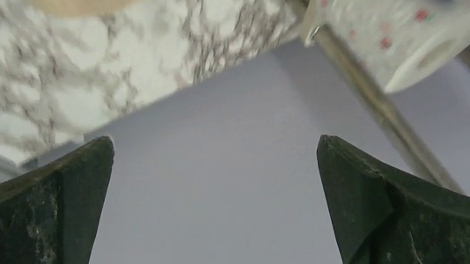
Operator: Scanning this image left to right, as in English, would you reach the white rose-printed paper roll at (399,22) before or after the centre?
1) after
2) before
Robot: 1
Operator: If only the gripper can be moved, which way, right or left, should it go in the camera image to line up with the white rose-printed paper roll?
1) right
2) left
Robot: 1
